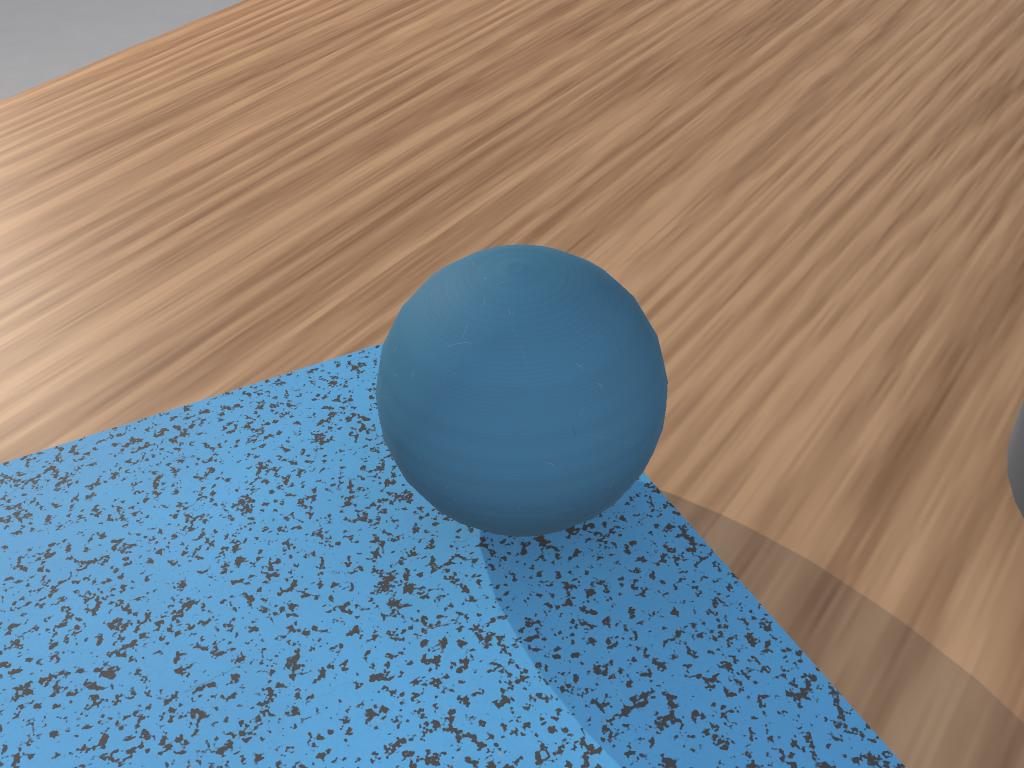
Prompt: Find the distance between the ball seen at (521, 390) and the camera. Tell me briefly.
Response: Around 0.180 m.

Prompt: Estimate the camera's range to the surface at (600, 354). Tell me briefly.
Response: Close to 0.185 m.

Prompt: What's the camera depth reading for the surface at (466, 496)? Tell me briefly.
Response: The depth is 0.190 m.

